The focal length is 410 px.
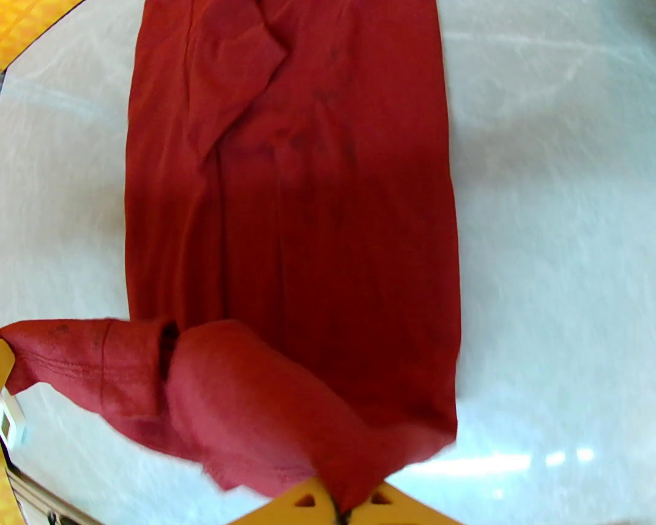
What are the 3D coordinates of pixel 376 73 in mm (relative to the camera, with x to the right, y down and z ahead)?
(32, -127, 253)

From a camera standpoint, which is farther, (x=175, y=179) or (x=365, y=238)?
(x=175, y=179)

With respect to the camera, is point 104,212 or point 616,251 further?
point 104,212

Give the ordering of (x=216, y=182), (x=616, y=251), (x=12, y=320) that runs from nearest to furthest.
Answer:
(x=616, y=251) < (x=216, y=182) < (x=12, y=320)

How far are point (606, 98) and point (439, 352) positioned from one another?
8.12 inches

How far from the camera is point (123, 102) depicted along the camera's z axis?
0.34 meters

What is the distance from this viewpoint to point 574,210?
218 millimetres

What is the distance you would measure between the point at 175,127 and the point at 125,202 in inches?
3.19

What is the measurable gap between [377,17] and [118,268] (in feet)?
0.97

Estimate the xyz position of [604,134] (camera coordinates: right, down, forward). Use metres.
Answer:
(0.179, -0.085, 0.210)

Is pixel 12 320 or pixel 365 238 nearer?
pixel 365 238

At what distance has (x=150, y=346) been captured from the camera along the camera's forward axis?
163 mm

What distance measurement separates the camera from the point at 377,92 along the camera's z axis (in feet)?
0.83

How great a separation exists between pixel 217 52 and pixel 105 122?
0.485 ft

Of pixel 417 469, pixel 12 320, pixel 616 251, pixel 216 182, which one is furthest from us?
pixel 12 320

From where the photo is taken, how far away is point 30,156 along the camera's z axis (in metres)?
0.40

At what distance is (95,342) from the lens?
0.557 feet

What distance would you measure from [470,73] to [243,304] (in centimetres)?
22.3

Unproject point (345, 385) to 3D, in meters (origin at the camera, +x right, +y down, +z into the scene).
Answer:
(0.011, 0.079, 0.256)

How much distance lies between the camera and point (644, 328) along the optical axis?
199mm

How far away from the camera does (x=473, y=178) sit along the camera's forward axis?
24.0 cm

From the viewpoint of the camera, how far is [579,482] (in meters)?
0.21

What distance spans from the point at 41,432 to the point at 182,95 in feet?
1.46
